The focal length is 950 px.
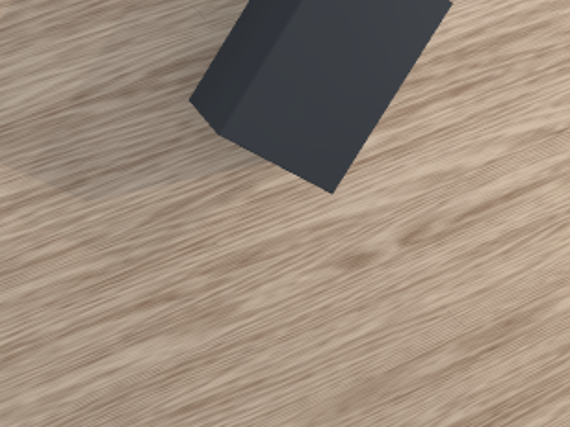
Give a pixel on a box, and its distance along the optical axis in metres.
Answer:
(318,52), 0.414 metres

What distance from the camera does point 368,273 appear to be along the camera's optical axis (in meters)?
0.54

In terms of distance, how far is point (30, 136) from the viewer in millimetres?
443

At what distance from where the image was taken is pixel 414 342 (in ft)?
1.85

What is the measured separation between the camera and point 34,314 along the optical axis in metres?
0.48

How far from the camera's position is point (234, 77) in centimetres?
42.5

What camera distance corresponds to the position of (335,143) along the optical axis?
43.4 centimetres

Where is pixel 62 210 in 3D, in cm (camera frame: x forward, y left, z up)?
(46.2, 10.4, 0.2)

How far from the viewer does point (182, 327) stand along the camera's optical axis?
0.51 m

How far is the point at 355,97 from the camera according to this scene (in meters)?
0.43
